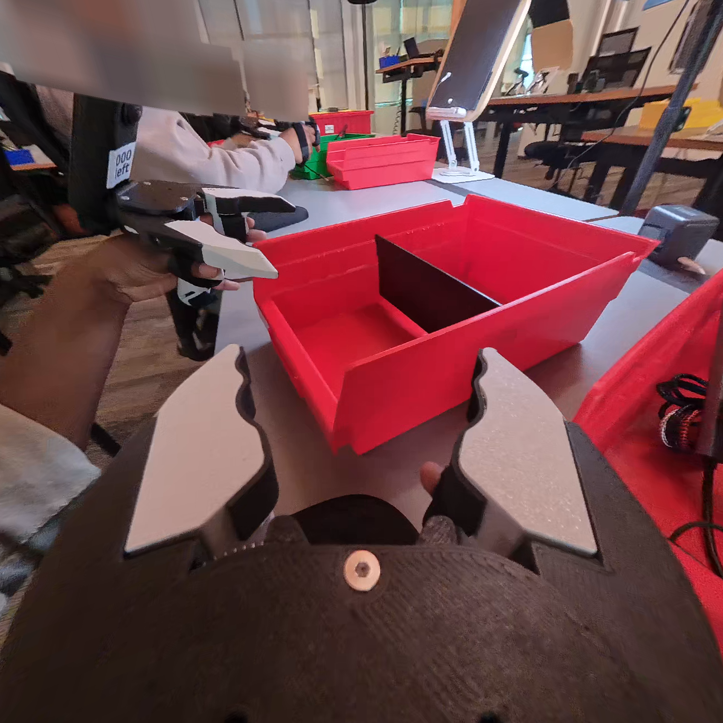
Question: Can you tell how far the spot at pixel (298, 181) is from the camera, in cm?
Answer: About 101.6 cm.

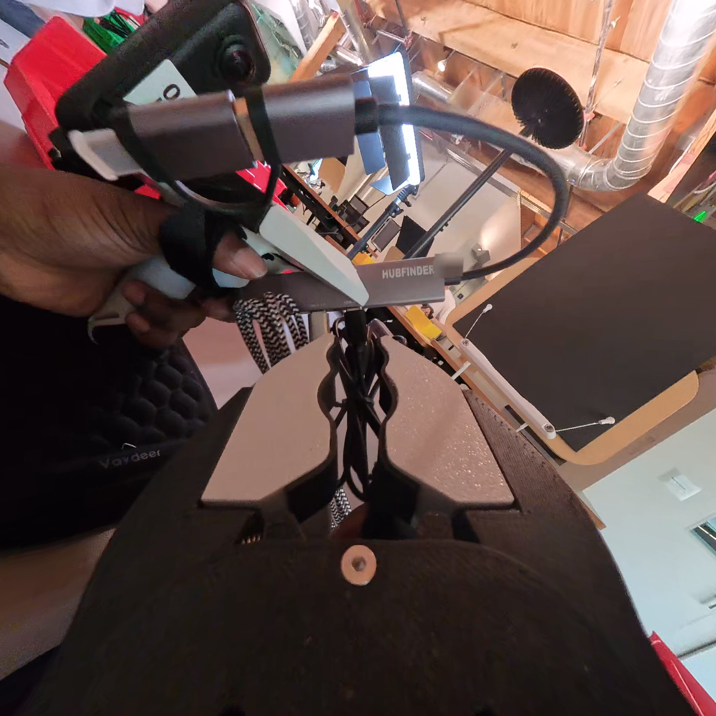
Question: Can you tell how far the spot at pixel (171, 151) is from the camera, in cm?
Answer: About 9.7 cm.

